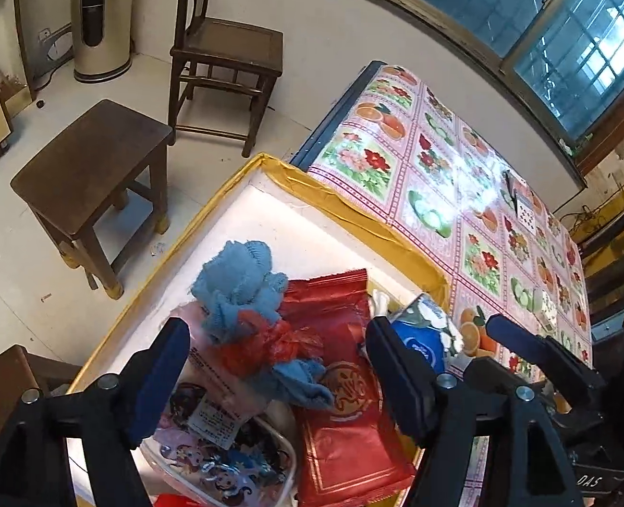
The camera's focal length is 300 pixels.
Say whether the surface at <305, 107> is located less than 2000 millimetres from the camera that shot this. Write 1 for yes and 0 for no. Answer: 1
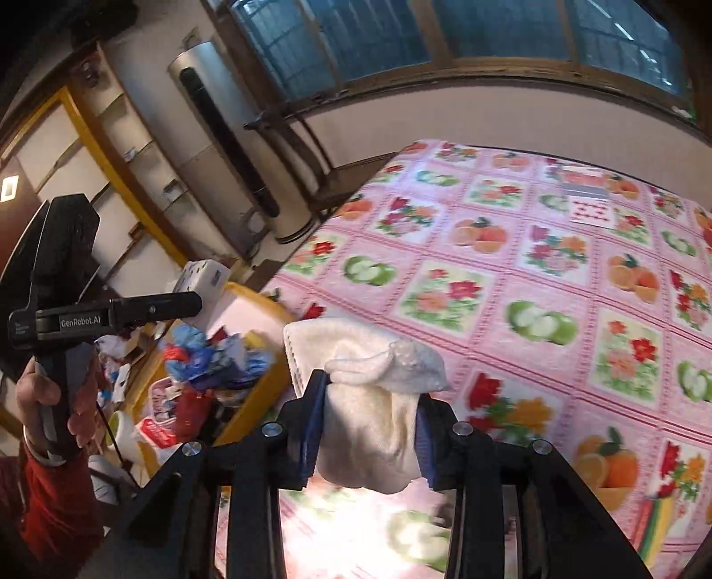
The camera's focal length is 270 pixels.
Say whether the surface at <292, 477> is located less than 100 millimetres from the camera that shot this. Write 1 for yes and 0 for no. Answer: 1
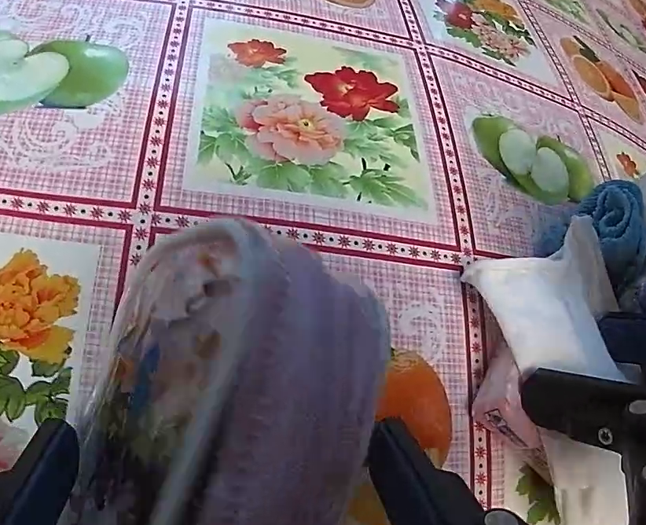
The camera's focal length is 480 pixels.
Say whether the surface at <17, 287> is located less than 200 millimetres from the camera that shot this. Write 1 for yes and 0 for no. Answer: 1
